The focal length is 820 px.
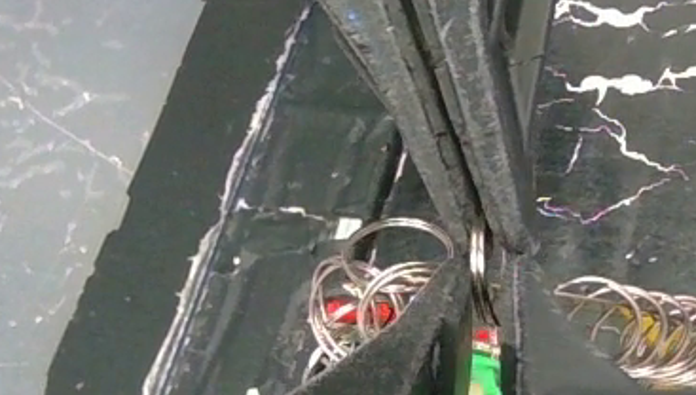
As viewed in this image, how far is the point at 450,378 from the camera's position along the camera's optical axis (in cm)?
10.5

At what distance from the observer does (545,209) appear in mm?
311

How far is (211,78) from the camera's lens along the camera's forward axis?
1.340ft

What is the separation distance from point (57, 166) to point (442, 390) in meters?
0.358

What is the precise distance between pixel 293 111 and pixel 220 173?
42 mm

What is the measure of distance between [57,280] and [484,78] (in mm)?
302

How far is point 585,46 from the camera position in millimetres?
333

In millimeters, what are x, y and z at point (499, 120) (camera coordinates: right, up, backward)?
(26, 13, -139)

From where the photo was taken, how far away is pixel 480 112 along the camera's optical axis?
0.455ft

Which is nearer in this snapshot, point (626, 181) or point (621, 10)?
point (626, 181)

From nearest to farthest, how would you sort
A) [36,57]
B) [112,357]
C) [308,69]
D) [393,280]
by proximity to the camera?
[393,280]
[112,357]
[308,69]
[36,57]

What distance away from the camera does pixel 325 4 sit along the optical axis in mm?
143

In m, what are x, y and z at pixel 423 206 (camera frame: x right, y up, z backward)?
(0.032, -0.003, -0.336)

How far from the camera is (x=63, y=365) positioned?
1.227 ft

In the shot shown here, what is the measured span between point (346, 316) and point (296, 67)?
12.6 centimetres

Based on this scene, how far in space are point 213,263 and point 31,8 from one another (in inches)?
8.23

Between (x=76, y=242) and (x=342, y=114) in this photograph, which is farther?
(x=76, y=242)

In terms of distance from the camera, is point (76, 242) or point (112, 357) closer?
point (112, 357)

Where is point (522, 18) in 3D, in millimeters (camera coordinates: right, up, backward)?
(38, 39, -174)

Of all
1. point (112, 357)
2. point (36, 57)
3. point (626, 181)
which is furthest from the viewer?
point (36, 57)

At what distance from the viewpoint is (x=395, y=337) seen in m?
0.104

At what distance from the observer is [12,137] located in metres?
0.447
